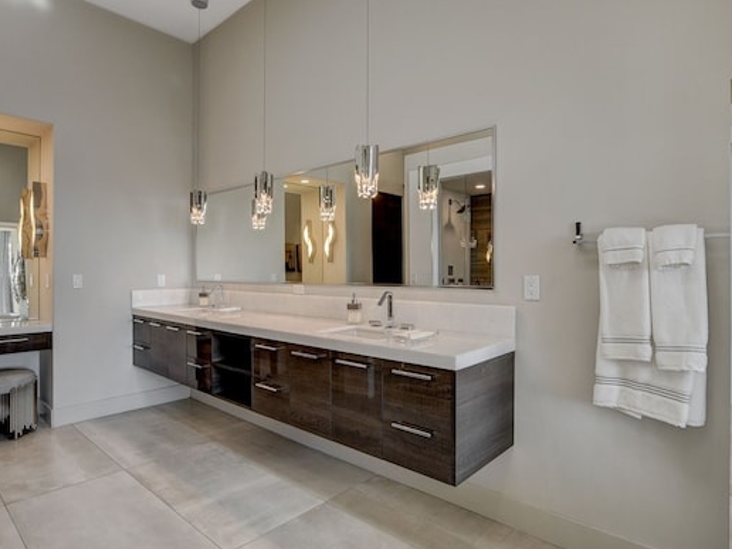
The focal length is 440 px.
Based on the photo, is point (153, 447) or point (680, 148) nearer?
point (680, 148)

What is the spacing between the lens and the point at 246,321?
296cm

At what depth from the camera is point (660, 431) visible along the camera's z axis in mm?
1823

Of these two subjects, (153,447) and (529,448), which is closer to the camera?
(529,448)

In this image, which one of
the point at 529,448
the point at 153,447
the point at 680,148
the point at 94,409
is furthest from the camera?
the point at 94,409

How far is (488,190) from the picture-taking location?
235cm

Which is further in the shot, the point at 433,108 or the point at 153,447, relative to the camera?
the point at 153,447

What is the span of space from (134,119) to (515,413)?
13.2ft

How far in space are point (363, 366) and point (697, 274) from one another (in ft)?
4.57

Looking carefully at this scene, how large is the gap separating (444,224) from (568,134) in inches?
30.2

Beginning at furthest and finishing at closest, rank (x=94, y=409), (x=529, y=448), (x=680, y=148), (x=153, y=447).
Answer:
(x=94, y=409) > (x=153, y=447) > (x=529, y=448) > (x=680, y=148)

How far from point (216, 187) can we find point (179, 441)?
89.9 inches

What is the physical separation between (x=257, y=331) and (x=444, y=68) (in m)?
1.87

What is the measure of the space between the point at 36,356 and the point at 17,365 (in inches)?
5.5

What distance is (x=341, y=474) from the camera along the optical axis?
109 inches

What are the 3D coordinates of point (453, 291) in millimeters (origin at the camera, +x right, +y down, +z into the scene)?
(491, 98, 2486)

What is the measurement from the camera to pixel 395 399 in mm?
1970

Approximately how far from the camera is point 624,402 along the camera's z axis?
1830 millimetres

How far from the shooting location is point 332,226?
3.12 m

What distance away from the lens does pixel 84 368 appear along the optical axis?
146 inches

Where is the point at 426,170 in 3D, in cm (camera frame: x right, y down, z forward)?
(35, -60, 258)

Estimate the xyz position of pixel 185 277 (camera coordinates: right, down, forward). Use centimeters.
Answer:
(-183, 3, 439)

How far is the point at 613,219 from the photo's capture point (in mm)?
1939
